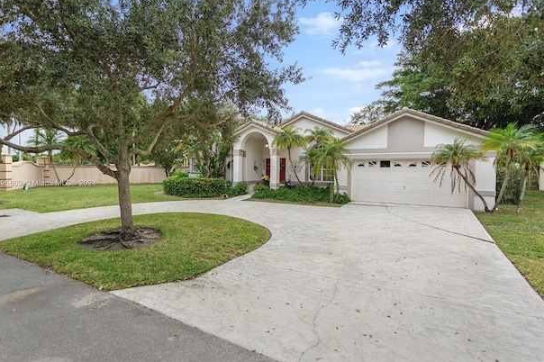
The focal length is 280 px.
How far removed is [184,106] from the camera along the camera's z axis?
7953 millimetres

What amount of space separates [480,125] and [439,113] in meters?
3.59

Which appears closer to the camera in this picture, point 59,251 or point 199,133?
point 59,251

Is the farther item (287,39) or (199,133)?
(199,133)

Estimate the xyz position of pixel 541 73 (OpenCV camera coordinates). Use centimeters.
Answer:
(370, -148, 391)

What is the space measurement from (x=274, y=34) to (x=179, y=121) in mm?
3326

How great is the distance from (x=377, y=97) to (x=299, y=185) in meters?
14.1

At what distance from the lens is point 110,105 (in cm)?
572

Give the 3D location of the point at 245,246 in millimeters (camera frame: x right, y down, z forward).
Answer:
(-648, 1585, 6783)

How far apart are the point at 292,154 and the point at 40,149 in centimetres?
1425

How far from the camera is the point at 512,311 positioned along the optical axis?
3764 millimetres

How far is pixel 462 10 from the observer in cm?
397

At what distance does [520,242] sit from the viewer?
719 centimetres

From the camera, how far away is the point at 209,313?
143 inches

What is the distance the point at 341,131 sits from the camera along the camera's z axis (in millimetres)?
16840

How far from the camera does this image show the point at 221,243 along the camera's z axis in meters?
6.88

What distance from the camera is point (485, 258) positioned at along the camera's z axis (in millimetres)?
5944

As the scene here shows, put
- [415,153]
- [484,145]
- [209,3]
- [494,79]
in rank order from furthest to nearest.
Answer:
[415,153] → [484,145] → [209,3] → [494,79]

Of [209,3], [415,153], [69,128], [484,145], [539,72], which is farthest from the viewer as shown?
[415,153]

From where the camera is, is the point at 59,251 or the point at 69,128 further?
the point at 69,128

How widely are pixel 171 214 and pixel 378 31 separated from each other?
9371mm

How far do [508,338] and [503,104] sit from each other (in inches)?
796

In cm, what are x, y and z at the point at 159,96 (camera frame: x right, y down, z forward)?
(-316, -236, 789)
